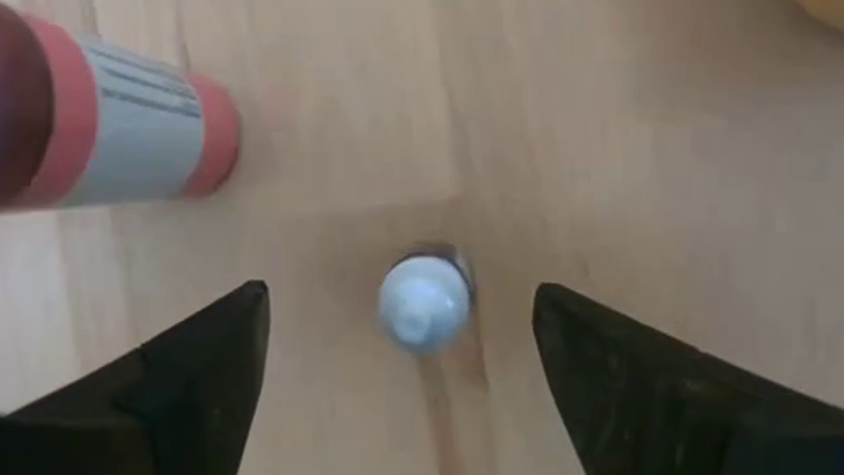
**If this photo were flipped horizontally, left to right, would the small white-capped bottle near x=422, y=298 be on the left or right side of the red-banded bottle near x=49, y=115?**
left

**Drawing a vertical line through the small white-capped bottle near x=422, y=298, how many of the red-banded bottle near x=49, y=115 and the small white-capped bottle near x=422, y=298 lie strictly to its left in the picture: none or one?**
one

